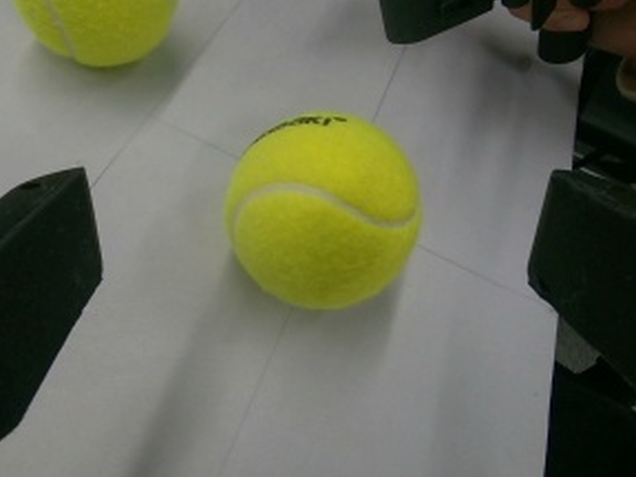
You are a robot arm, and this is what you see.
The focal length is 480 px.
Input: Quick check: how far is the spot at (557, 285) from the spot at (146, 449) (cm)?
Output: Around 12.7 centimetres.
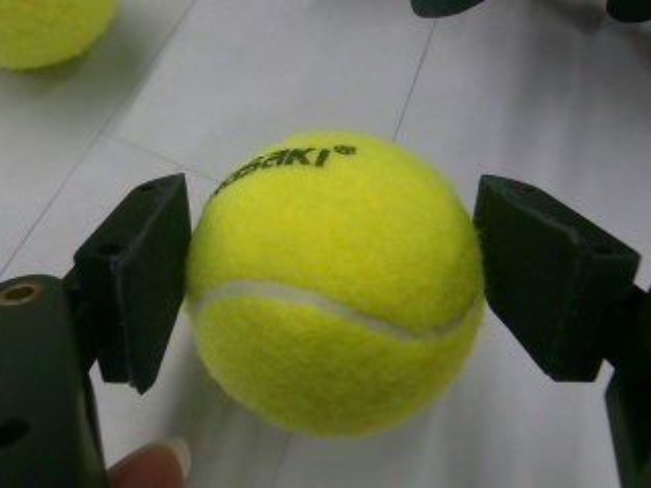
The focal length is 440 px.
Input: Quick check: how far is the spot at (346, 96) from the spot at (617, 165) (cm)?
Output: Around 11.4 centimetres.
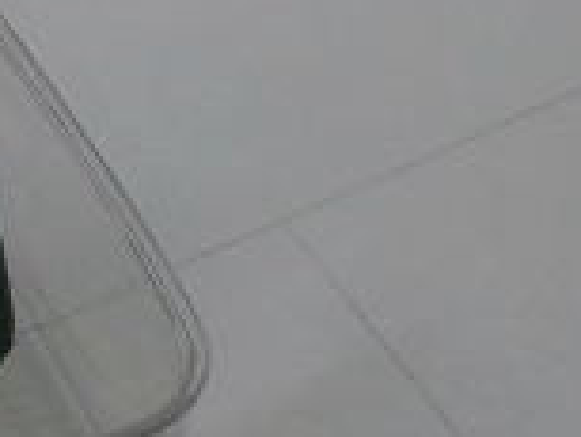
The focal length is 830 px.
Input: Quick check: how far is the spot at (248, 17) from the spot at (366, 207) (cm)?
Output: Around 8.2 centimetres.
